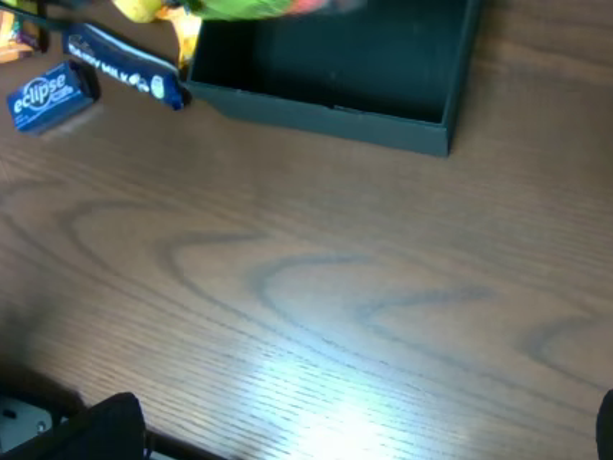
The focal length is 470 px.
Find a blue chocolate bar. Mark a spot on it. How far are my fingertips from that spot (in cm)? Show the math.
Where the fingertips would meet: at (362, 428), depth: about 9.5 cm
Blue chocolate bar: at (56, 94), depth: about 43.1 cm
Ahead = object depth - fingertip depth = 43.1 - 9.5 = 33.6 cm
Right of the fingertips: about -28.6 cm
Down from the fingertips: about -18.7 cm
Total distance = sqrt(ahead^2 + right^2 + down^2) = sqrt(33.6^2 + (-28.6)^2 + (-18.7)^2) = 47.9 cm
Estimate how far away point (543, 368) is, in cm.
36.7
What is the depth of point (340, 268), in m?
0.40
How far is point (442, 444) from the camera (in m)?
0.38
